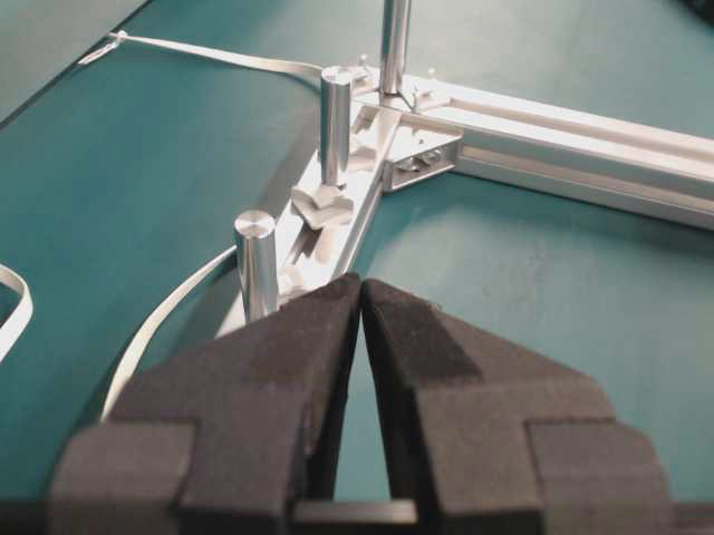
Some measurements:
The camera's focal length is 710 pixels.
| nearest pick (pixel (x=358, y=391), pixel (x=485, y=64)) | Pixel (x=358, y=391) |
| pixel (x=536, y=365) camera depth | 100 millimetres |
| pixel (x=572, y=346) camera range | 285 millimetres |
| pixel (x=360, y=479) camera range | 243 millimetres |
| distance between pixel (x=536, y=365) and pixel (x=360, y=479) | 156 millimetres |
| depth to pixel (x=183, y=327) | 282 millimetres |
